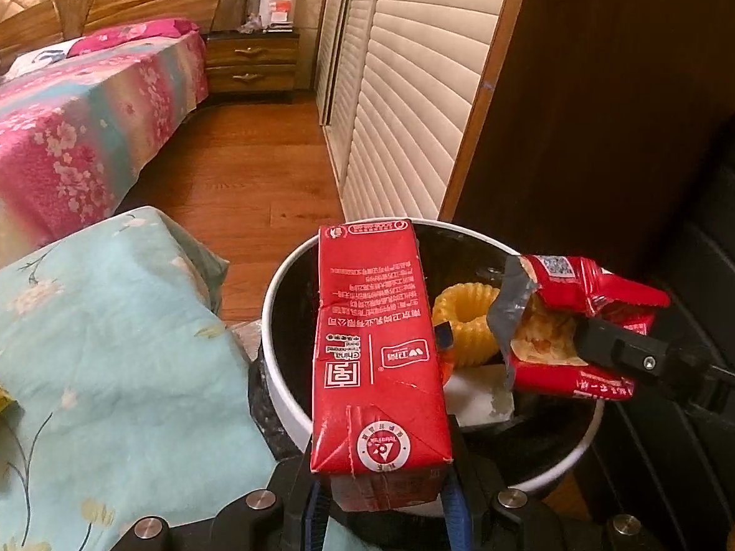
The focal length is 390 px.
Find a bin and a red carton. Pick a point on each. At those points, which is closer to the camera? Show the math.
Bin: at (281, 302), depth ≈ 19.5 cm
Red carton: at (377, 353), depth ≈ 9.3 cm
Depths: 9.3 < 19.5
Answer: red carton
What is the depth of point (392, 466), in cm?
8.0
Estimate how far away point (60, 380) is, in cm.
15.9
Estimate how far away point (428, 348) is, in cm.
9.3
